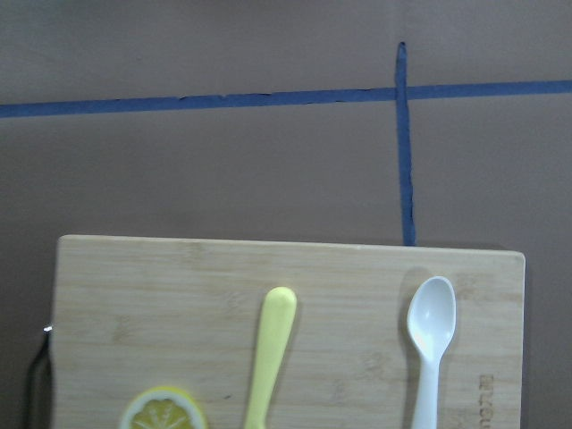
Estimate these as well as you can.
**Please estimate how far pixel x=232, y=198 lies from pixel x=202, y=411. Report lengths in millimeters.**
Roughly 150 millimeters

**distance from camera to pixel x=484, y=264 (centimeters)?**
Roughly 29.5 centimeters

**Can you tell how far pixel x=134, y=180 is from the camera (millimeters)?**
Roughly 307 millimeters

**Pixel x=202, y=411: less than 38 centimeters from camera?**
Yep

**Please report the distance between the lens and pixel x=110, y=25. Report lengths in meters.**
Roughly 0.311 meters

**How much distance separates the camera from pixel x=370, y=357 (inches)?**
Roughly 11.4 inches

